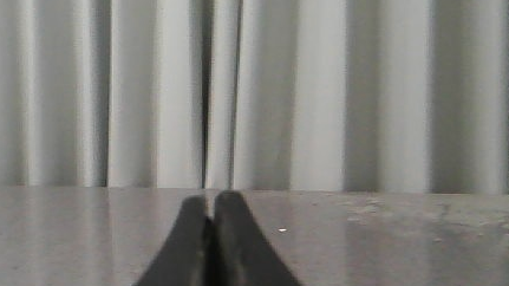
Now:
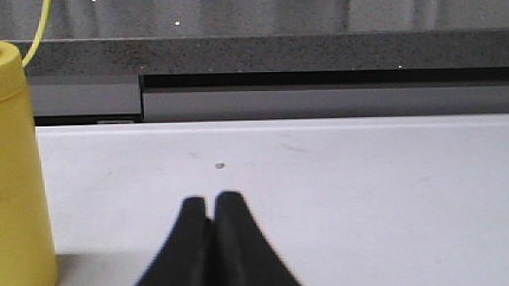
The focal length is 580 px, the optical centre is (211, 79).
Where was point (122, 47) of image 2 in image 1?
out of view
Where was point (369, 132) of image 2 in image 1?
out of view
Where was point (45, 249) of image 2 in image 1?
out of view
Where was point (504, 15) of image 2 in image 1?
out of view
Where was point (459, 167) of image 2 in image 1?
out of view
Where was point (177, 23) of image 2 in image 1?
out of view
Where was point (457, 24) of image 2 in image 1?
out of view
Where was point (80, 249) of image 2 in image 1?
out of view
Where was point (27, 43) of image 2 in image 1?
out of view
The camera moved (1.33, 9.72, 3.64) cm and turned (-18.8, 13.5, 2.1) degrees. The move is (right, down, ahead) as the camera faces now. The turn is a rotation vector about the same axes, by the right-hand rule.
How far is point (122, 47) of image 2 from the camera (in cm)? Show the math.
Same point in image 1: out of view, so can't triangulate
Depth ≈ 57.7 cm
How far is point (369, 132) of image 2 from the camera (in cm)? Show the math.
Same point in image 1: out of view, so can't triangulate
Depth ≈ 57.5 cm
